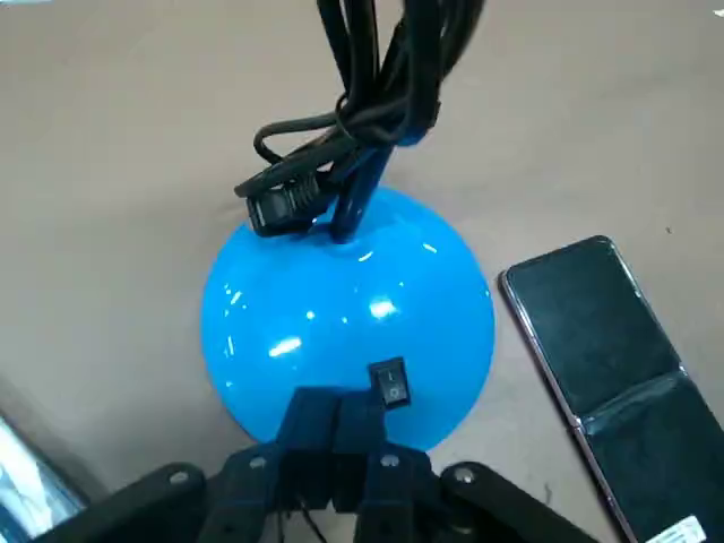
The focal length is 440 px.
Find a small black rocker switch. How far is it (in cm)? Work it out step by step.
Pixel: (393, 381)
Endpoints: (385, 361), (394, 409)
Span in pixels = sqrt((394 - 385)**2 + (409 - 361)**2) = 49 px
Real span ~ 2.0 cm
Depth = focal length * real span / span in pixels = 440 * 2.0 / 49 = 18.0 cm
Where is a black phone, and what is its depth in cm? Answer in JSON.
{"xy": [617, 384], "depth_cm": 21.8}
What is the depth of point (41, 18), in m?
0.236
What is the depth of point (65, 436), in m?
0.176
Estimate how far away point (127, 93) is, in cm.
23.1
